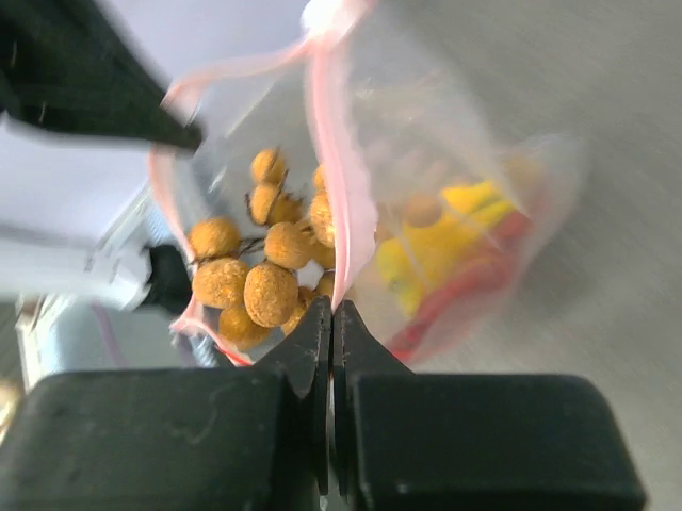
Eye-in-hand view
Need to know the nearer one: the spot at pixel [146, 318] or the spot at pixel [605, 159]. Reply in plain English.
It's the spot at pixel [605, 159].
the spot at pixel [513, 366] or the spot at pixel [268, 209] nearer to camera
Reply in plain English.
The spot at pixel [268, 209] is closer to the camera.
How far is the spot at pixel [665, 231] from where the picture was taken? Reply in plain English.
Roughly 37.8 cm from the viewpoint.
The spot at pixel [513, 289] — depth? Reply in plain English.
That's 43.5 cm.
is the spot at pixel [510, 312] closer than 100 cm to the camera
yes
